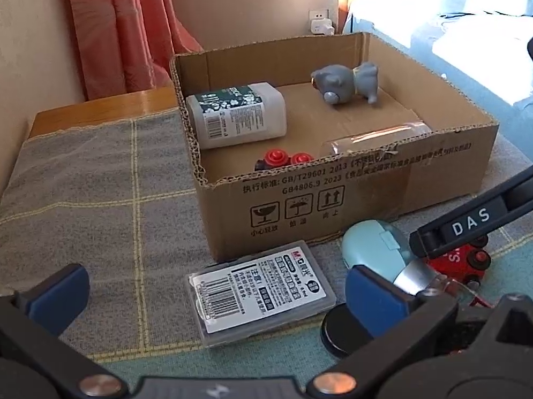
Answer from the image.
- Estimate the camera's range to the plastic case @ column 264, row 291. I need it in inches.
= 9.7
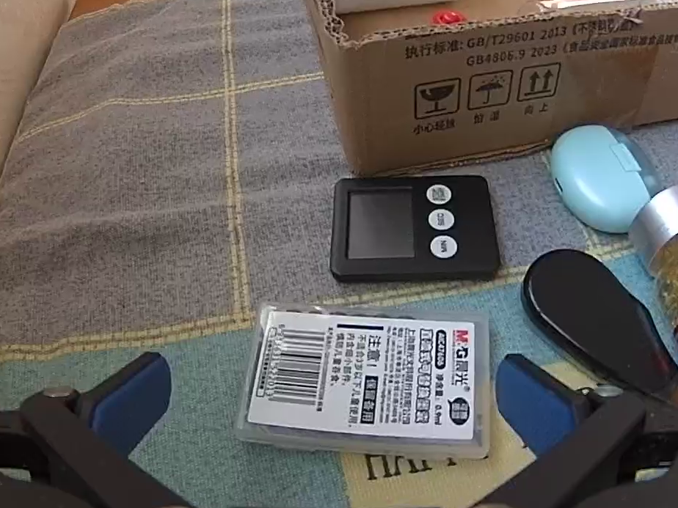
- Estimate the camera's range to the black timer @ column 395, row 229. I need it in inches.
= 9.0
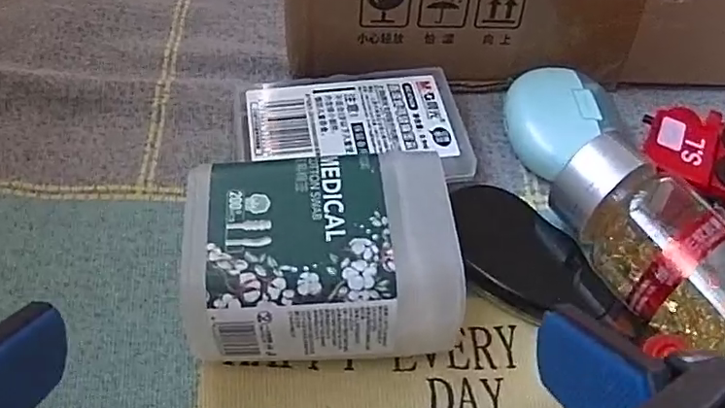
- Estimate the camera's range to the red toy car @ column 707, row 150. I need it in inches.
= 10.2
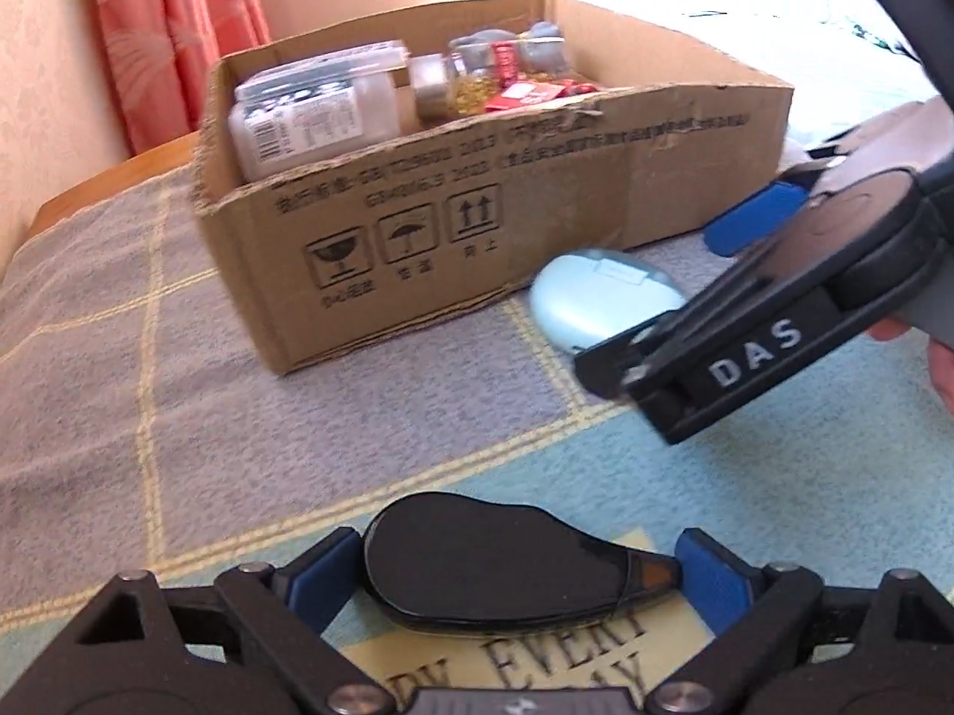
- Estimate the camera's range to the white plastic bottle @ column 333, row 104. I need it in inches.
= 9.1
